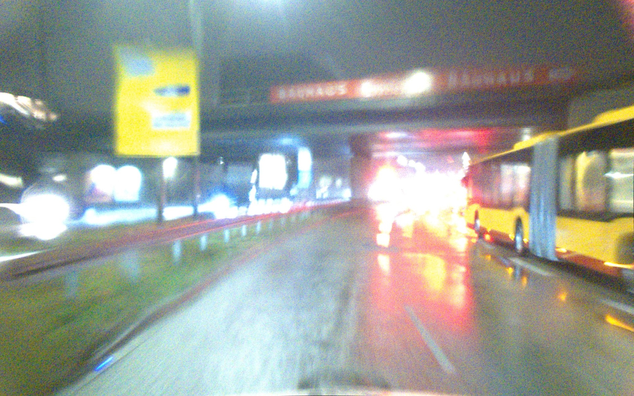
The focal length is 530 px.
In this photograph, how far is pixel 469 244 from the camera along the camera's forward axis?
674 inches

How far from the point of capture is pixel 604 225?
9449mm

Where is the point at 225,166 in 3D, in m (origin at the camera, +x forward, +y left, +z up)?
(15.52, 2.83, 0.78)

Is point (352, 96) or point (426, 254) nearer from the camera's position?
point (426, 254)

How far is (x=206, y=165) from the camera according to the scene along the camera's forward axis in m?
15.3

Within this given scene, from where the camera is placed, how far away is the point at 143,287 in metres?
7.93

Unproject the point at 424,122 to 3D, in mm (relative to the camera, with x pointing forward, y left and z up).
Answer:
(32117, -6142, 4124)

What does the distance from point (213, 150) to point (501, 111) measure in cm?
2044

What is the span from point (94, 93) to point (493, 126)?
2262 cm

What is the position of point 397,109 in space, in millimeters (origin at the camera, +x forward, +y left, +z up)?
(32872, -4621, 5037)

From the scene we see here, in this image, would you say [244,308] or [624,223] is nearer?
[244,308]

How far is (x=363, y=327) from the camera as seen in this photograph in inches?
253

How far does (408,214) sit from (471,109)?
10472 millimetres

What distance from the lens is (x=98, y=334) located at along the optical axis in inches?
213

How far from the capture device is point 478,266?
12.2 m

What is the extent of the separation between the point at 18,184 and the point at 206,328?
76.8m

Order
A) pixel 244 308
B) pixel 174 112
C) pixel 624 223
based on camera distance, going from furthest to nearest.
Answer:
1. pixel 174 112
2. pixel 624 223
3. pixel 244 308

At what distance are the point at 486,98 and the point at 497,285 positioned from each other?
20745 mm

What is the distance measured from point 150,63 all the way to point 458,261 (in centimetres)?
1003

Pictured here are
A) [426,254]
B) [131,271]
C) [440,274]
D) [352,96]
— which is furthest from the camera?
[352,96]

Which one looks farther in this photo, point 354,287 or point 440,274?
point 440,274

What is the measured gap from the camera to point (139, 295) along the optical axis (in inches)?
288

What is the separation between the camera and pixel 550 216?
39.3 ft
